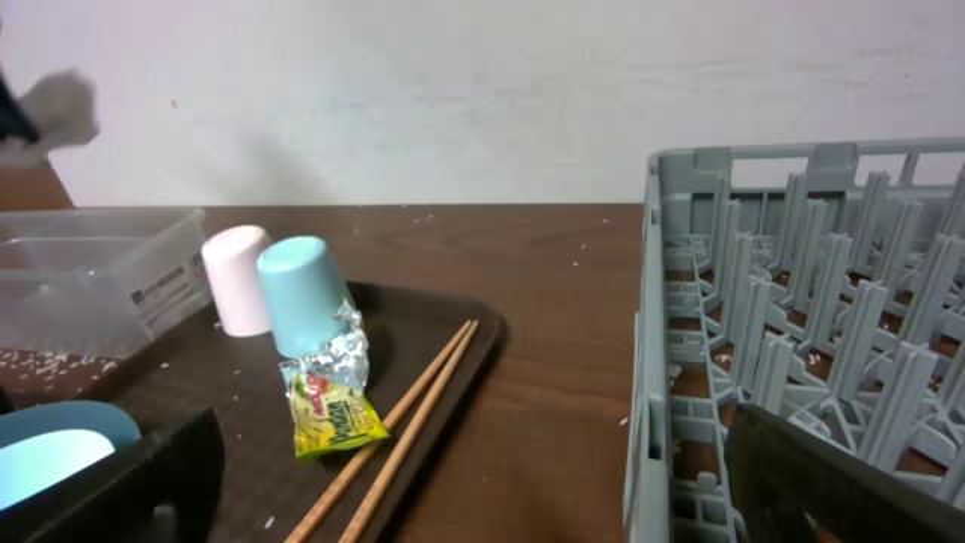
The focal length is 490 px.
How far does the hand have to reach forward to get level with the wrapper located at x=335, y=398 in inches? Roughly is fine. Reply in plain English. The along-axis distance from the fingertips to the wrapper located at x=335, y=398 works out to 7 in.
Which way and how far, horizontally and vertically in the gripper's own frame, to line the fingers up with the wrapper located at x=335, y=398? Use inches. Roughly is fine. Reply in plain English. To center the wrapper located at x=335, y=398 on the tool axis, the gripper moves 4 in left and 5 in down.
